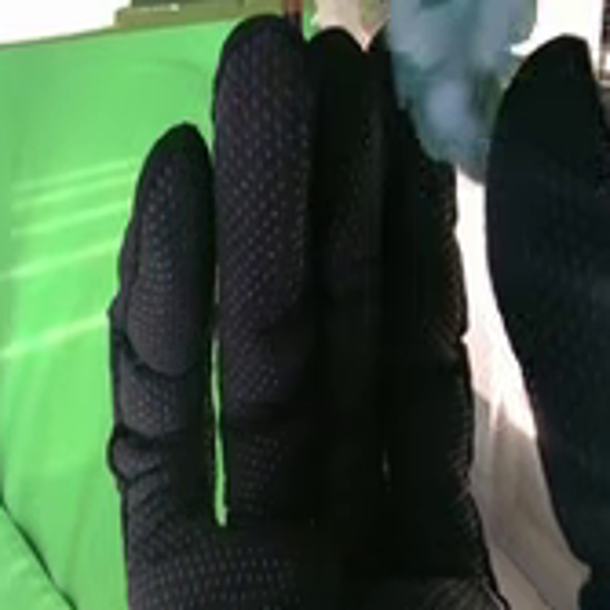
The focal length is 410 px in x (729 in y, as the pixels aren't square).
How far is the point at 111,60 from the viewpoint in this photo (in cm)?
110.9

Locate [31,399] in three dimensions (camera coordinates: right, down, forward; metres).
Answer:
(-0.747, 0.146, 1.118)

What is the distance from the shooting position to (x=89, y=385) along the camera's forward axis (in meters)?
1.159

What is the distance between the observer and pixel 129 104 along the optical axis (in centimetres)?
114.3

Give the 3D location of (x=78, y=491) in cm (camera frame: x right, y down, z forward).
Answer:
(-63.7, 29.5, 115.4)

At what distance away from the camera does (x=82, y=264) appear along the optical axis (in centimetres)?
113.8

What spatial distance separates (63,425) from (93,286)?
22.9cm

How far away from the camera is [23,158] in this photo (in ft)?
3.465

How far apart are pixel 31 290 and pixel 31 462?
0.888 ft

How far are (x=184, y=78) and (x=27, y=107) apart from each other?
1.300ft

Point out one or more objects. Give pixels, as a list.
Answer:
- blue flower [447, 42]

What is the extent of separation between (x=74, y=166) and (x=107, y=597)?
69.4 centimetres

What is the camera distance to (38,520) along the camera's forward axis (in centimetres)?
112.5

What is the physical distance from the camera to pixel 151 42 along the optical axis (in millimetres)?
1143

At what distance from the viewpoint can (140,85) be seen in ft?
3.765
